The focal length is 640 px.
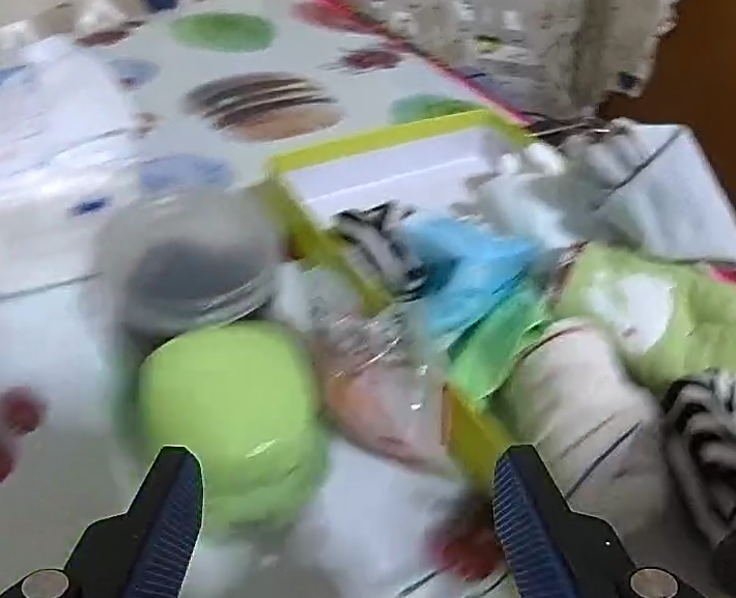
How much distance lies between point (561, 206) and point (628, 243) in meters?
0.04

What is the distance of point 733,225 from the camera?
0.25 m

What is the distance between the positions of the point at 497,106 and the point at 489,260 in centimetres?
26.3

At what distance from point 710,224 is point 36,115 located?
299 millimetres

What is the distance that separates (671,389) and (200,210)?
0.19 metres

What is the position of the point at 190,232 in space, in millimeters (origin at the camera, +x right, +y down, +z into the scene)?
(-65, -24, 227)

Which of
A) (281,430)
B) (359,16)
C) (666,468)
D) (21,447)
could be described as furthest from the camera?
(359,16)

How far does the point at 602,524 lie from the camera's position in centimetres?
9.0

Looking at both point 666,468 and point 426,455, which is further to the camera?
point 426,455

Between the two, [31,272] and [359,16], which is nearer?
[31,272]

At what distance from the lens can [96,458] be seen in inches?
8.64

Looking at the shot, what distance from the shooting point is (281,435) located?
172 mm

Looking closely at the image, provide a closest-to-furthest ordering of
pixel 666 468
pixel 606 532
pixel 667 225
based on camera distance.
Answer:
pixel 606 532, pixel 666 468, pixel 667 225

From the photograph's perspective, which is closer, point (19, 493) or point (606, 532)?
point (606, 532)

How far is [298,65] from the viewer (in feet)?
1.53

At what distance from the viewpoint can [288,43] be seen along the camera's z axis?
19.47 inches

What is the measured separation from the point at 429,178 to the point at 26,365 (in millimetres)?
241

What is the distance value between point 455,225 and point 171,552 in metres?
0.17

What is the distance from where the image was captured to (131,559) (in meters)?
0.08

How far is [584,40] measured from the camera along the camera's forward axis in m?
0.94

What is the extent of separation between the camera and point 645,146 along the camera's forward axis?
25.4 cm

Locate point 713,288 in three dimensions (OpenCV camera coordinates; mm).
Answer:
(144, -4, 238)

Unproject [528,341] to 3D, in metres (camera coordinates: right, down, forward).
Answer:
(0.058, 0.015, 0.225)
